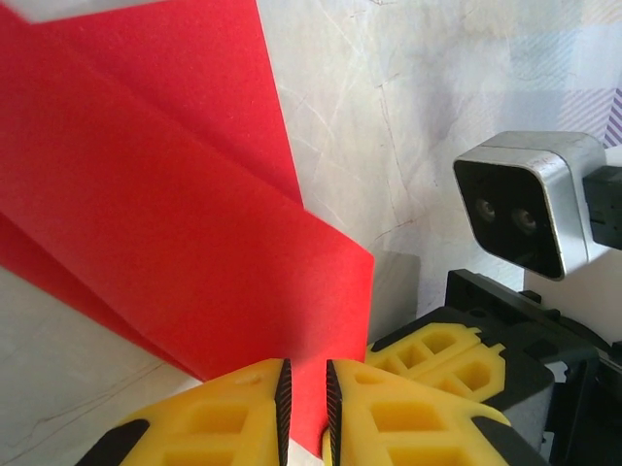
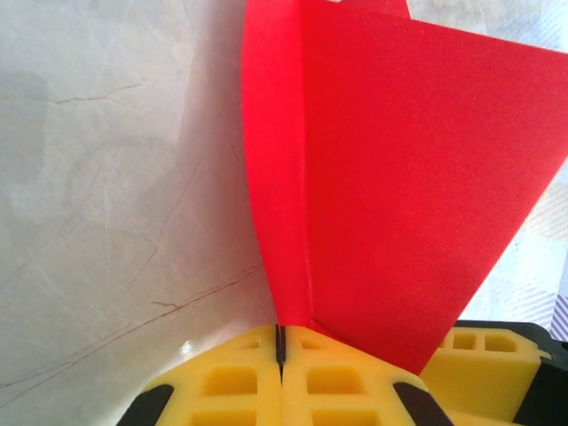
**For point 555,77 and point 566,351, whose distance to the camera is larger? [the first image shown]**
Point 555,77.

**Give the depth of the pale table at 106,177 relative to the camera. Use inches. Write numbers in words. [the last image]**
Three inches.

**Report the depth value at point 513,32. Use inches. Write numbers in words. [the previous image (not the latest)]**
Eight inches.

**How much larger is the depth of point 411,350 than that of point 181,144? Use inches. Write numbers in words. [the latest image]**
One inch.

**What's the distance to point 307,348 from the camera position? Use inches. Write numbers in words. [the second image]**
Three inches.

